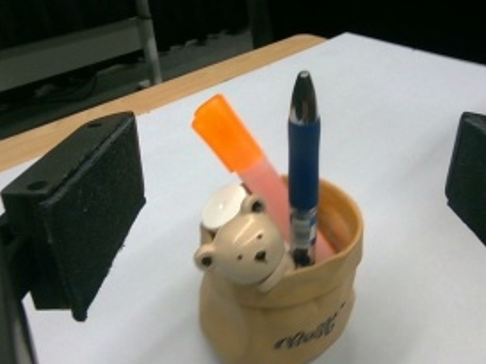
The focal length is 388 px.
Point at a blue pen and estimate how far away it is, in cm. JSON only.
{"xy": [303, 169], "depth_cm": 13.8}
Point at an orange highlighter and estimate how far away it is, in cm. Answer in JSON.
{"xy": [244, 151], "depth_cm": 18.2}
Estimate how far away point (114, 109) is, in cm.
48.7
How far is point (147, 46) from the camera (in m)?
1.801
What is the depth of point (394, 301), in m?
0.236
